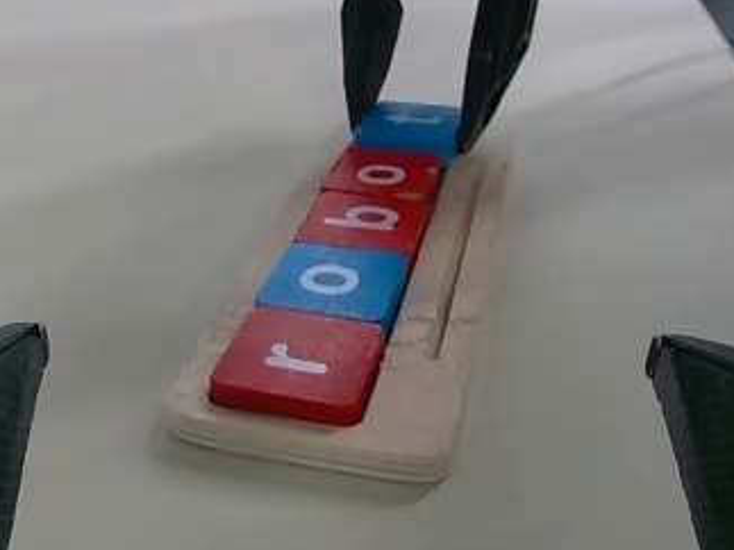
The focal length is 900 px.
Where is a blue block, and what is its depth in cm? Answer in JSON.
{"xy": [330, 280], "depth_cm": 22.3}
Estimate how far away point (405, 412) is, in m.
0.19
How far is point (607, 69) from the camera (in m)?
0.39
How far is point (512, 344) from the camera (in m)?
0.22
